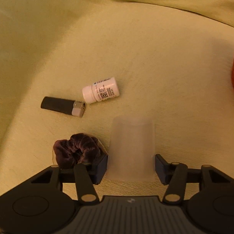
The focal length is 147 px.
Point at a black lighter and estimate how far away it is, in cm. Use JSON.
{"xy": [64, 106], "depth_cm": 17.4}
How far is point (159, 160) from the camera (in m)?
0.121
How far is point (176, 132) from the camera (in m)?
0.157
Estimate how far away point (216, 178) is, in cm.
8.0
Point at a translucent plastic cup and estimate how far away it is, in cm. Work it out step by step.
Location: (133, 148)
Endpoints: (109, 148), (155, 149)
Span in the image = sqrt((155 - 109)^2 + (149 - 148)^2) = 46 px
Physical span: about 4.8 cm
Depth = focal length * physical span / span in the image = 147 * 4.8 / 46 = 15.3 cm
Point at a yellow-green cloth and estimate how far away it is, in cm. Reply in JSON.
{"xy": [154, 67], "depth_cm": 19.0}
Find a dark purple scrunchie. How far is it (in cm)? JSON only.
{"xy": [77, 150], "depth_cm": 14.2}
